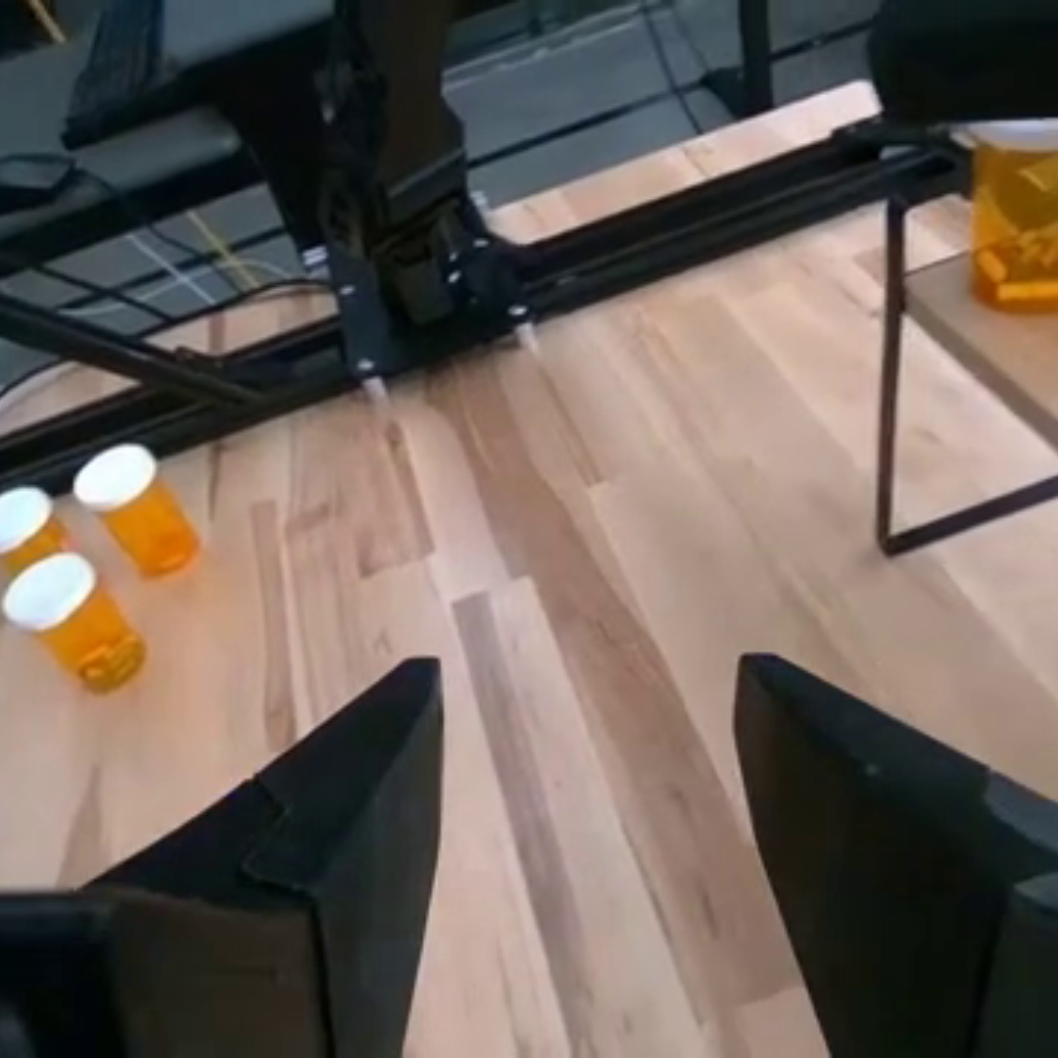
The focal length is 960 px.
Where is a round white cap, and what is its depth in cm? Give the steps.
Position in the image: (48, 589)
Edge pixels: (16, 623), (80, 558)
Size in the image = √((80 − 16)² + (623 − 558)²) = 91 px
Physical size ≈ 4.3 cm
Distance = focal length × physical size / size in the image = 960 × 4.3 / 91 = 45.4 cm
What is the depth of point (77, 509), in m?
0.626
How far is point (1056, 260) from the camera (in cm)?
30.4
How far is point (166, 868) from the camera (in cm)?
6.0
